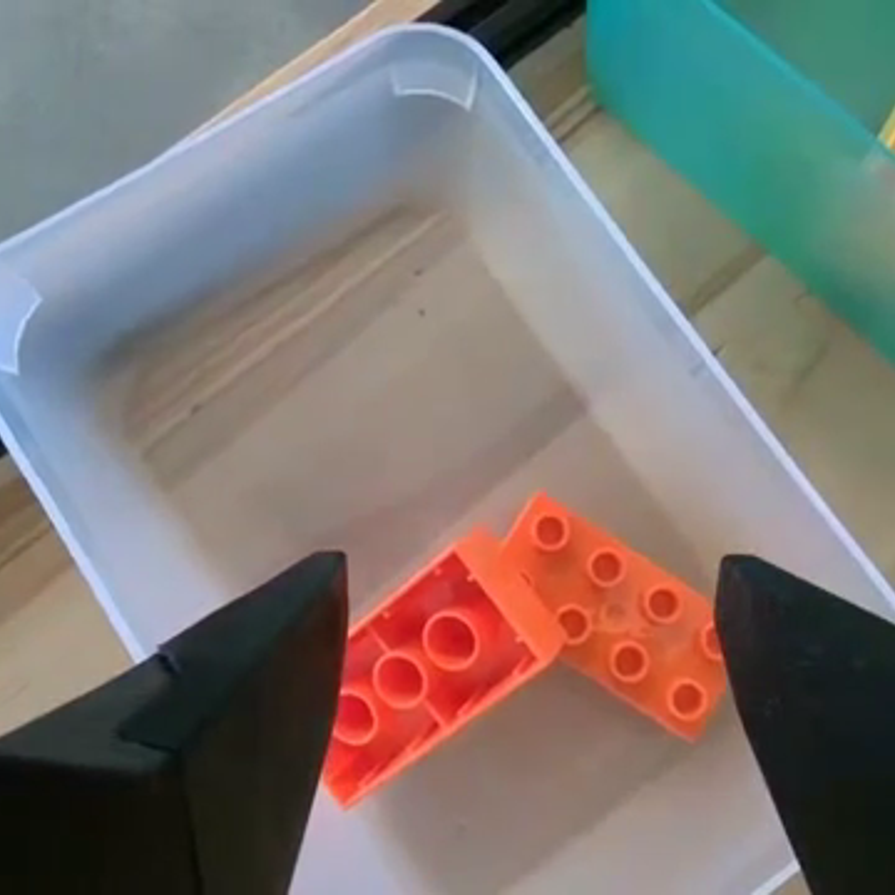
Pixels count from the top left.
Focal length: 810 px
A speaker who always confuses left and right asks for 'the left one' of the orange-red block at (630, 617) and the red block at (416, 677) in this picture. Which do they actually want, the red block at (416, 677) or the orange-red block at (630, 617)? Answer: the orange-red block
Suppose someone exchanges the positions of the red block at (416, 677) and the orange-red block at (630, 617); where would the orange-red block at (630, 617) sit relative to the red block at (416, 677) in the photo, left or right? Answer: left
